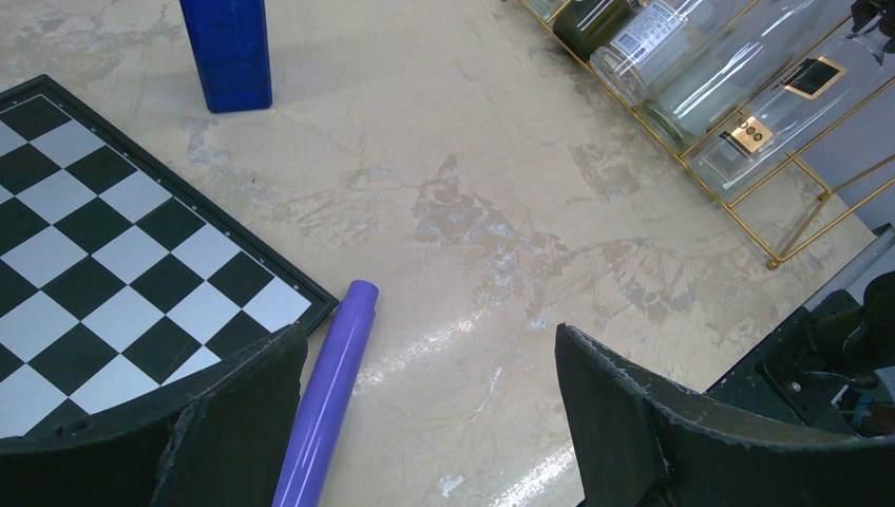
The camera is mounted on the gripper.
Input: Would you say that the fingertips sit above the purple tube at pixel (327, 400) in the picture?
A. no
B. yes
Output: B
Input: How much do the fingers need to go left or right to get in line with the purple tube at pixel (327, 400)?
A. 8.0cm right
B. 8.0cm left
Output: B
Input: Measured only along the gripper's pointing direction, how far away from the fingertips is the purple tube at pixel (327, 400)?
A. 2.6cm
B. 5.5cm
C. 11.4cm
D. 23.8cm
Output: B
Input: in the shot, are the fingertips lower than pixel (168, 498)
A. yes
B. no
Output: B
